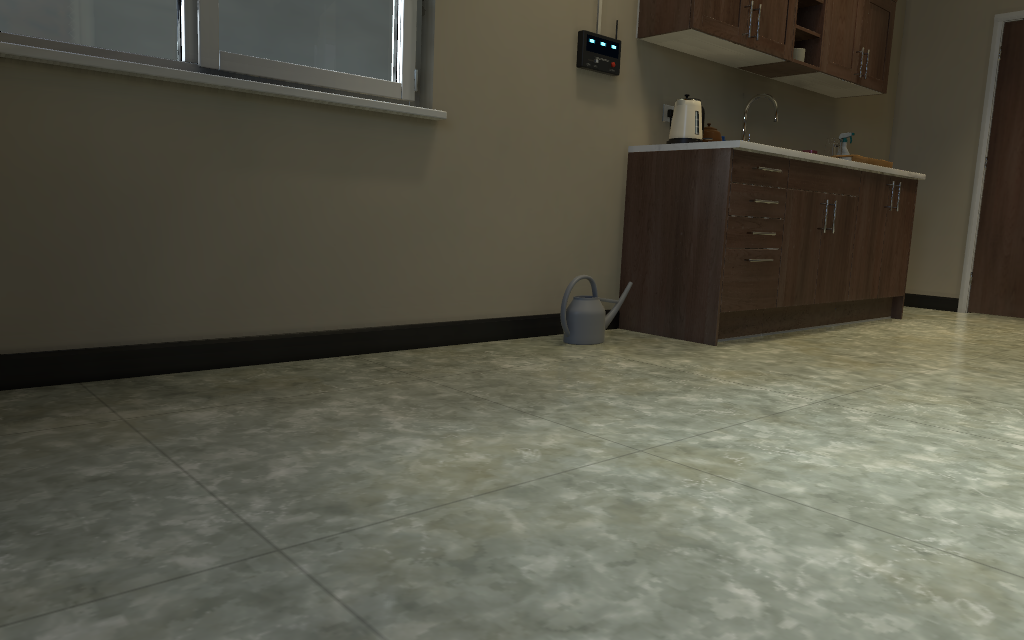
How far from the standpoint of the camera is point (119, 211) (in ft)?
7.25

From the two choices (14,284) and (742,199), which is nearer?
(14,284)

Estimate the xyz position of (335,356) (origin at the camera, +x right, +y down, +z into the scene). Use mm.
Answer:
(-649, 134, 2733)

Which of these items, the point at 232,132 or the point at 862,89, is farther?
the point at 862,89

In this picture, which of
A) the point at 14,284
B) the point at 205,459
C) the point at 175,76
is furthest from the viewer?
the point at 175,76

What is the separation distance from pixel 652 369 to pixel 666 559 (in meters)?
1.60

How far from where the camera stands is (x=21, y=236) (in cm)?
205.5

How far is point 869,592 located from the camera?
3.681 feet

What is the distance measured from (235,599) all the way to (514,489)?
602 millimetres

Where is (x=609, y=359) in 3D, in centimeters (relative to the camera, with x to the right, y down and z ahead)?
(38.4, 15.6, 292.6)

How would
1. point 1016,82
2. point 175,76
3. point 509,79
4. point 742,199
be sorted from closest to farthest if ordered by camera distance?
point 175,76 → point 509,79 → point 742,199 → point 1016,82

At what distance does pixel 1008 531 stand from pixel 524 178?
7.526ft

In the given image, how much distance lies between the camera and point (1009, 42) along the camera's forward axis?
503.0cm

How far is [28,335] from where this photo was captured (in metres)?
2.10

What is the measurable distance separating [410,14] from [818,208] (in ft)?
7.49

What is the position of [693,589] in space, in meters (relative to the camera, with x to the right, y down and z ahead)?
(0.270, 0.402, 1.107)

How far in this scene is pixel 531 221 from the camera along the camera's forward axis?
330.8 cm

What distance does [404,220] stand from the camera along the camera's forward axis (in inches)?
112.96

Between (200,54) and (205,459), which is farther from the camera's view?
(200,54)

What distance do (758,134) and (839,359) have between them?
5.894 feet

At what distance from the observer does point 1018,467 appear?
5.805 feet

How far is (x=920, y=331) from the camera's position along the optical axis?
419.2 cm

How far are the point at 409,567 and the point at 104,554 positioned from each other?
1.531 ft
